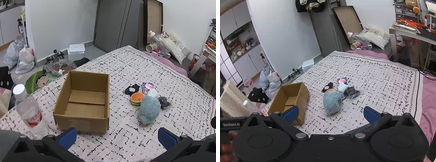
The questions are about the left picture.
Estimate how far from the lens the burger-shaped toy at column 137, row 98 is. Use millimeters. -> Maybe 483 mm.
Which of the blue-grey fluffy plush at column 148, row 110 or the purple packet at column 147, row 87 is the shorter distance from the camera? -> The blue-grey fluffy plush is closer to the camera.
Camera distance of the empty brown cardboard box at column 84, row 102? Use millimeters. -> Maybe 454 mm.
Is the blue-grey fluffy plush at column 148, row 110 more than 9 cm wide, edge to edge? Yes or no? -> no
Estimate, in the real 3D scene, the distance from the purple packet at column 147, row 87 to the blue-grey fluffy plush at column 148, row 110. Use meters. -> 0.183 m
